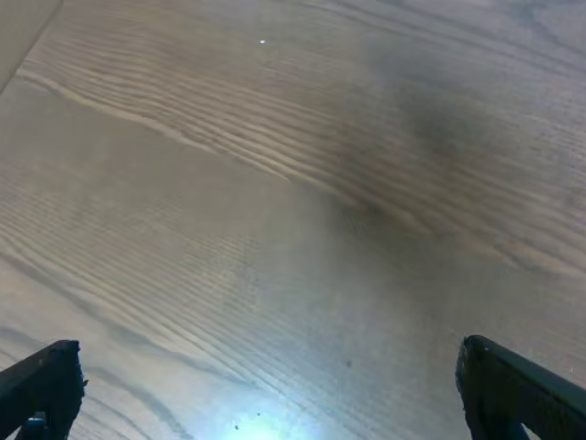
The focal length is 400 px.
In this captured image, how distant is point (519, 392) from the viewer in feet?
0.25

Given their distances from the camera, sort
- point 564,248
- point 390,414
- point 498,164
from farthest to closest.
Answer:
1. point 498,164
2. point 564,248
3. point 390,414

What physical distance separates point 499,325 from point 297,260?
0.17 m

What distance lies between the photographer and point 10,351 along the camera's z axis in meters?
0.36

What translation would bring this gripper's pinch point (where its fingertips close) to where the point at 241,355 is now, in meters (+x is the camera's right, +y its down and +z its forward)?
(-0.038, 0.085, 0.251)

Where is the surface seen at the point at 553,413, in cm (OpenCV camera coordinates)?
(4.3, 3.2, 6.8)

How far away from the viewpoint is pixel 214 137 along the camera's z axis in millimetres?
410

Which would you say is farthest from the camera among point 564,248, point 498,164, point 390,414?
point 498,164

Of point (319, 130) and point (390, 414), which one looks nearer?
point (390, 414)

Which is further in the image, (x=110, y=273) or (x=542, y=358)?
(x=110, y=273)

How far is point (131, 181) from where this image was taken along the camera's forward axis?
0.41 meters

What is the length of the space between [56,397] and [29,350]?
36.1cm

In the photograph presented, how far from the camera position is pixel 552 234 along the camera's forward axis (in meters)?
0.35

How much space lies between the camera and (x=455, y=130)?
387mm

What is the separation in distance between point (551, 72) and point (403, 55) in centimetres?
13.7

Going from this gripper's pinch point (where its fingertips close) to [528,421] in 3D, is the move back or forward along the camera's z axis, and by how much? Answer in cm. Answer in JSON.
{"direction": "back", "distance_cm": 2.0}

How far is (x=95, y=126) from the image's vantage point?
42.9 centimetres

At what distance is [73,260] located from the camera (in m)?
0.39

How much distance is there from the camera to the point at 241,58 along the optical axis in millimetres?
435

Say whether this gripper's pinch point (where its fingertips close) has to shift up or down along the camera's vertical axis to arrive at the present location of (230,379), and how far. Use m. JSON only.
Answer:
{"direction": "down", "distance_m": 0.105}

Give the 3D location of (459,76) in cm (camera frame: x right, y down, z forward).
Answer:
(16.3, -14.1, 40.2)

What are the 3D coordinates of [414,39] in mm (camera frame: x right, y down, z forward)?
(125, -186, 419)

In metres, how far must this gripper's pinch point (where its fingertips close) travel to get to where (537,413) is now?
0.06

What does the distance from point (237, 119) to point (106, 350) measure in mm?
262

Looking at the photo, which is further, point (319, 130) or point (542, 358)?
point (319, 130)

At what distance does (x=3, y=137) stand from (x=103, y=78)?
0.451 feet

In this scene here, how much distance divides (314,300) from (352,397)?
0.277 ft
